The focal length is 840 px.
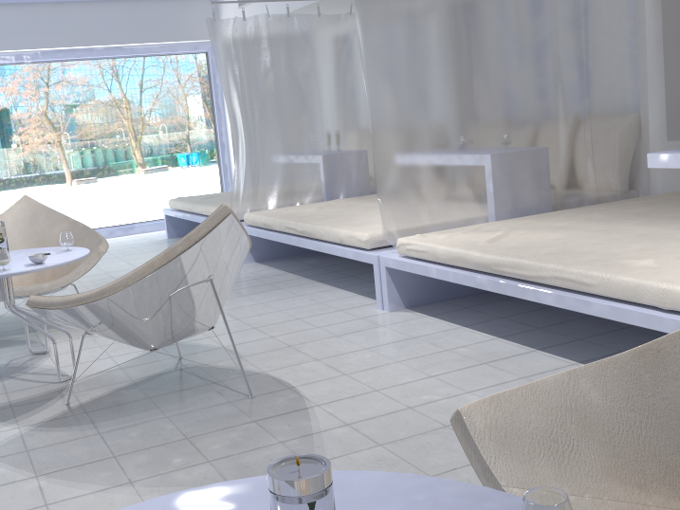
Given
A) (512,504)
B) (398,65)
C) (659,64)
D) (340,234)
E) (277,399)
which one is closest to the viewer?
(512,504)

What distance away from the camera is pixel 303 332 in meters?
4.20

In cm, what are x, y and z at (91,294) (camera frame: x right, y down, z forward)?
(-91, 14, 305)

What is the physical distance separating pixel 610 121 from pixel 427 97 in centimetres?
131

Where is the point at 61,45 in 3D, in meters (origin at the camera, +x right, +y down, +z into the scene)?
(-2.81, -2.11, 8.34)

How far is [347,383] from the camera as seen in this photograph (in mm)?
3343

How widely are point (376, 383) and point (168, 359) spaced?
44.3 inches

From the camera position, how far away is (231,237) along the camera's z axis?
325 centimetres

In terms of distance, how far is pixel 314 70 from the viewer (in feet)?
21.4

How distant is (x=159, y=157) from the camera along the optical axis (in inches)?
421

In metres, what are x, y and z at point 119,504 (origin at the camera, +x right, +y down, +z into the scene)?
(-0.64, 0.72, 2.43)

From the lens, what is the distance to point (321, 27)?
6567mm

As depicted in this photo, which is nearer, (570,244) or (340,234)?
(570,244)

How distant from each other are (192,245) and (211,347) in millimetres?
1093

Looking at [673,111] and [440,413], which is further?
[673,111]

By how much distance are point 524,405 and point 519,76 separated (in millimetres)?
3410

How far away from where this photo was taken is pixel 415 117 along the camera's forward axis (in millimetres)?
4481

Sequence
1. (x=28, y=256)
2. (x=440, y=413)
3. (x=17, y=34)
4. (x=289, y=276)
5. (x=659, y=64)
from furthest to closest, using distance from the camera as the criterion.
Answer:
1. (x=17, y=34)
2. (x=289, y=276)
3. (x=659, y=64)
4. (x=28, y=256)
5. (x=440, y=413)

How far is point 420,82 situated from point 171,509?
11.8 ft

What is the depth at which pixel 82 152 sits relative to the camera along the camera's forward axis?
1026 cm

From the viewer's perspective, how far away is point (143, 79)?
1049 cm

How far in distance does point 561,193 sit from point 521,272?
5.65ft

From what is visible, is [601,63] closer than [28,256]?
No
